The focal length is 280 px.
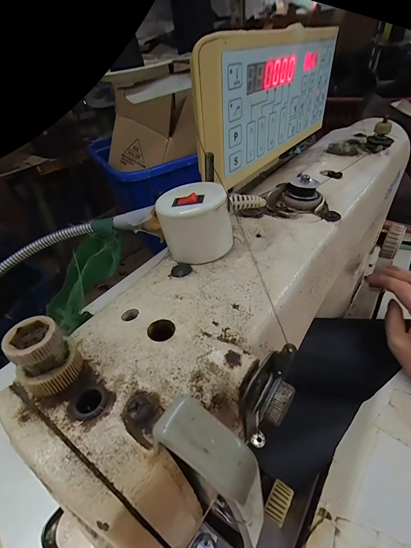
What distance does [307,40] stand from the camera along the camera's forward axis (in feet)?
0.74

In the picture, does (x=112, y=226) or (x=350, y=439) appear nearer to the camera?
(x=112, y=226)

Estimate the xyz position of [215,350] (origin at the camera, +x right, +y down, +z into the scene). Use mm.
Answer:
(4, 29, 108)

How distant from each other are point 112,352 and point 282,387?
0.211ft

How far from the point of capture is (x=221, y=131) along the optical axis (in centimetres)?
17.6

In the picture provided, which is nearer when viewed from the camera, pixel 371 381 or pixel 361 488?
pixel 361 488

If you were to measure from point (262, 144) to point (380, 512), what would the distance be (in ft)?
1.04

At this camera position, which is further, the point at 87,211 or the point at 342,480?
the point at 87,211

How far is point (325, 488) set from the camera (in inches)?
9.77

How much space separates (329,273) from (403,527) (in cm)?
22.4

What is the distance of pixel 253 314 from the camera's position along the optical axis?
125 mm

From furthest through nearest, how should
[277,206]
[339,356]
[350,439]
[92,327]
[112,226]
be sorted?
[339,356] > [350,439] > [277,206] > [112,226] > [92,327]

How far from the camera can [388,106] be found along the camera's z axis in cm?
65.5

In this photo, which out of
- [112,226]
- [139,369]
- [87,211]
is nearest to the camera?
[139,369]

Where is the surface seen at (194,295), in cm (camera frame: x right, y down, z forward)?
(-0.5, 1.0, 12.9)

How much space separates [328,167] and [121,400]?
0.24 metres

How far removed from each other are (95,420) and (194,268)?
8.0cm

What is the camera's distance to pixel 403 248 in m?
0.49

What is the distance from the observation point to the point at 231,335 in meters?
0.12

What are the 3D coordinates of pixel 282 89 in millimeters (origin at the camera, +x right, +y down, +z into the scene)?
(60, -144, 219)

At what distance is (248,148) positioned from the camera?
0.21 m

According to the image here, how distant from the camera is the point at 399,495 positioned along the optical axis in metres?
0.24

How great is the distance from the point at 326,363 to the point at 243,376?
24.8 cm
